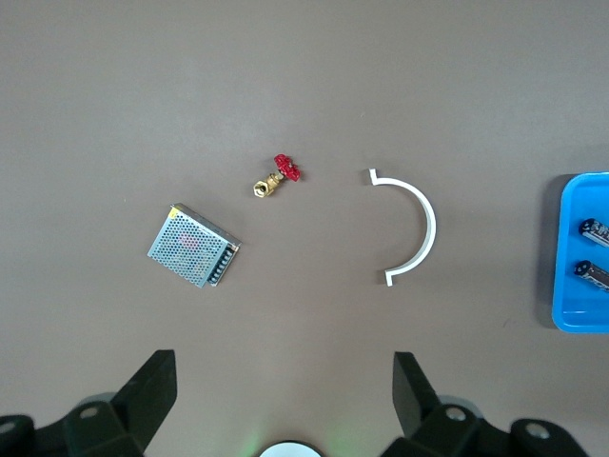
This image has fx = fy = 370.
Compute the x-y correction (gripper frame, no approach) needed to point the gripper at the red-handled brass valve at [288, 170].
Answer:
Left 2.0 cm, up 12.2 cm
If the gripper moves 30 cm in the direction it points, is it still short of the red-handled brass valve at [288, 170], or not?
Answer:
Yep
